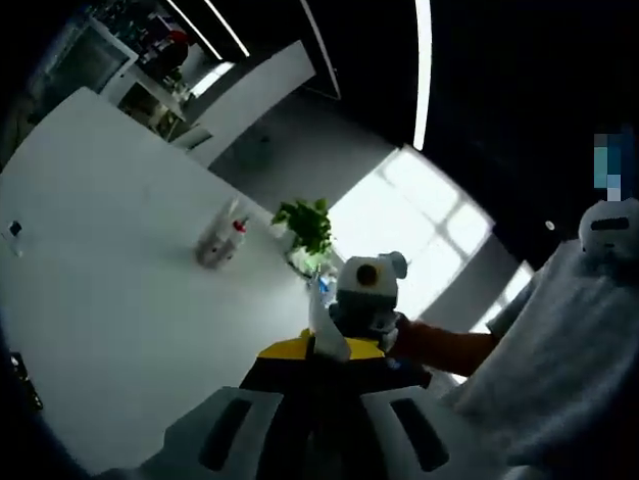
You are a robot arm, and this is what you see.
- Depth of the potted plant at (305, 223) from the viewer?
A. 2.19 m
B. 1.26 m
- B. 1.26 m
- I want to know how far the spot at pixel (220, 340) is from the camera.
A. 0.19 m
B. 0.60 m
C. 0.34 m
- C. 0.34 m
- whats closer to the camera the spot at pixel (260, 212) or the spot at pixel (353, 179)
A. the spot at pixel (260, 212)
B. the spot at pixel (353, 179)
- A. the spot at pixel (260, 212)
